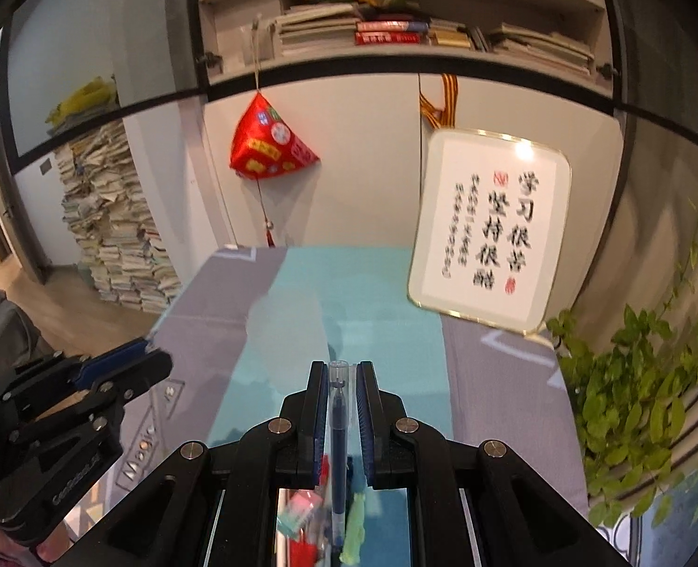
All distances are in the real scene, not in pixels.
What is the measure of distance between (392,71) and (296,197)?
385 millimetres

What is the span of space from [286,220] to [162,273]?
66.5 cm

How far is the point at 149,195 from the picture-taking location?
2.220ft

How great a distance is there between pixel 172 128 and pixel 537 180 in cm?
75.4

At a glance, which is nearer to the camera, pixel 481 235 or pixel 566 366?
pixel 481 235

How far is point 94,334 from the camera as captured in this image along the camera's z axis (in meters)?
1.093

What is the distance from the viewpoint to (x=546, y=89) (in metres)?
0.414

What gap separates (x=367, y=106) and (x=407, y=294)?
0.412 meters

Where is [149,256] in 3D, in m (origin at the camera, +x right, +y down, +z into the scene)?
(-0.811, -0.120, 0.969)

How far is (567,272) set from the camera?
0.666m

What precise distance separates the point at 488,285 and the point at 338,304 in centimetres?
20.4

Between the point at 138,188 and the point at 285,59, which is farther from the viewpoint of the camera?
the point at 138,188

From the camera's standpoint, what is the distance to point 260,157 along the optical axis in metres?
0.502

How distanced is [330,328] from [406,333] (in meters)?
0.097

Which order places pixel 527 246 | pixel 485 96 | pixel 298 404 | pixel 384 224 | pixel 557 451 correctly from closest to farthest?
1. pixel 298 404
2. pixel 557 451
3. pixel 527 246
4. pixel 485 96
5. pixel 384 224

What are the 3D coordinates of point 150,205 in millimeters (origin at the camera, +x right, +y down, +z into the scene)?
(-594, -242, 698)

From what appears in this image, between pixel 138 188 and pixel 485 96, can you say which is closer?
pixel 485 96

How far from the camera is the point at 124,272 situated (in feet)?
3.533

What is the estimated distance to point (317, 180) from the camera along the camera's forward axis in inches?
25.89

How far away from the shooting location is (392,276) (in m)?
0.444

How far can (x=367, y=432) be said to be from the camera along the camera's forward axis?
79 mm

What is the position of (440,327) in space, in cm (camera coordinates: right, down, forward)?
(11.7, 5.6, 35.3)

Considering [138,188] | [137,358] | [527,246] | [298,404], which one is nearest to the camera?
[298,404]
